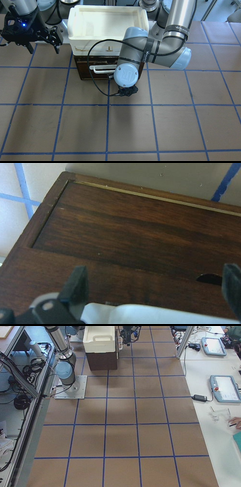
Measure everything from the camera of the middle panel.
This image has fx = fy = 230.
In the wrist camera view, aligning the jaws with the white handle at (140,315) takes a move of 0.010 m to the left and 0.027 m down.
